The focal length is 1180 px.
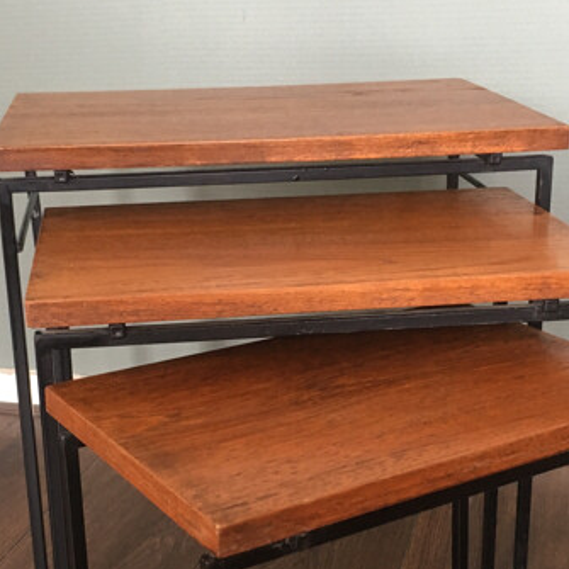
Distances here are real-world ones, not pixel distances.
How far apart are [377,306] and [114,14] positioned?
113cm

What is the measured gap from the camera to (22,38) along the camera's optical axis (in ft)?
7.06

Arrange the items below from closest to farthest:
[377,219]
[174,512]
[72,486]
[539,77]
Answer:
[174,512], [72,486], [377,219], [539,77]

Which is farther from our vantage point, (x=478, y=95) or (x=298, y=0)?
(x=298, y=0)

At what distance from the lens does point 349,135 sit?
139cm

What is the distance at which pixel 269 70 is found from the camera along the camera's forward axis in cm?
206

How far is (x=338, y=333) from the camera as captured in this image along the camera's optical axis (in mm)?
1273

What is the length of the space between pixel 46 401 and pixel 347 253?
0.35 meters

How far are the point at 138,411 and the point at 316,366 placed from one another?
0.20 m

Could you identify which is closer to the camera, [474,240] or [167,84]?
[474,240]

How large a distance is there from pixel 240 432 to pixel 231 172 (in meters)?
0.46

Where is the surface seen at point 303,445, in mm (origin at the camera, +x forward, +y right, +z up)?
(1013, 16, -139)

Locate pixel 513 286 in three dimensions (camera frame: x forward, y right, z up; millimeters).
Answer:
(1193, 229, -3)

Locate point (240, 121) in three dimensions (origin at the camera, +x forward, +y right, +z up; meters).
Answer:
(1.49, -0.05, 0.20)

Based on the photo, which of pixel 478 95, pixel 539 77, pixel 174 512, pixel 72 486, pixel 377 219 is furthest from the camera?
pixel 539 77

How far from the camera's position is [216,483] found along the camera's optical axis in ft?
3.08

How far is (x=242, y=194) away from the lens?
7.00 ft

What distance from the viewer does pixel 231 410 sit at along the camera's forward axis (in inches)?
43.2

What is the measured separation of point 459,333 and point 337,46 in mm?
851

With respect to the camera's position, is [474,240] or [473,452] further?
[474,240]

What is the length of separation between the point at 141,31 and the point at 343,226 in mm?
858

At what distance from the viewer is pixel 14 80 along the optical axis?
2.18 metres

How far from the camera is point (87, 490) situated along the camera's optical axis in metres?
2.01
